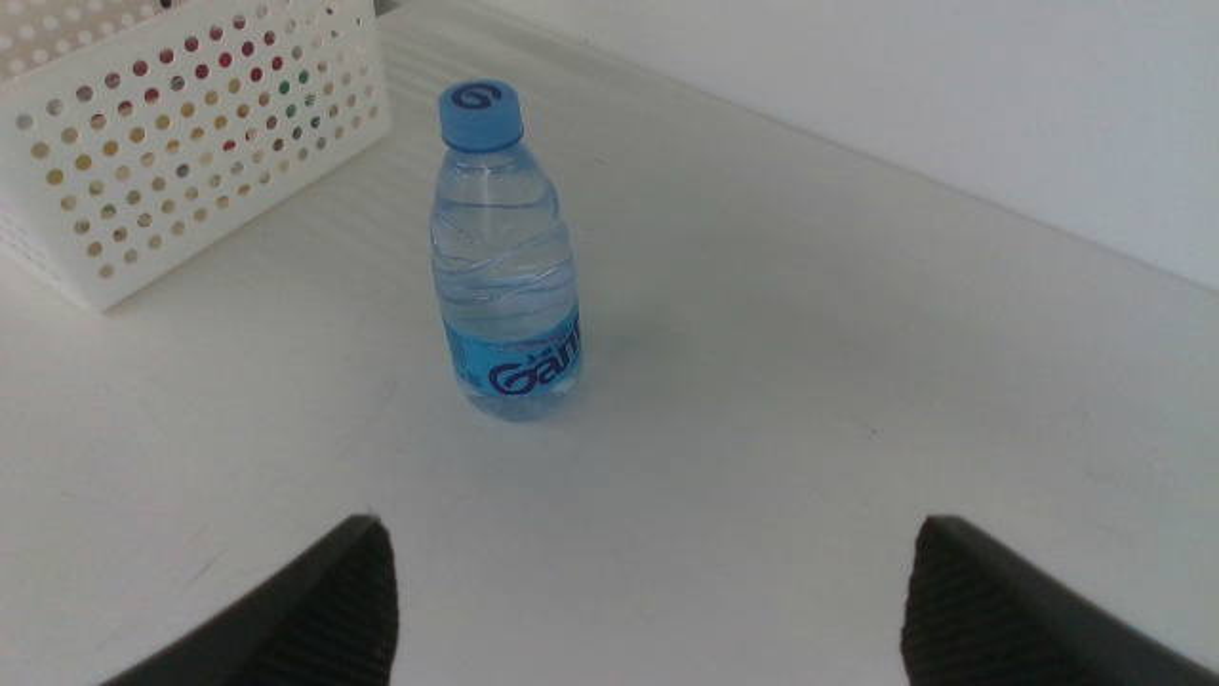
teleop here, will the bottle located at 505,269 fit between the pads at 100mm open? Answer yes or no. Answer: yes
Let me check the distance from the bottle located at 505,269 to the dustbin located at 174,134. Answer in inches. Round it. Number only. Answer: 9
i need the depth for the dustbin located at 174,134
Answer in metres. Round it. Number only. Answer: 0.47
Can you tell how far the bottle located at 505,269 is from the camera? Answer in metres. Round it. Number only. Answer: 0.36
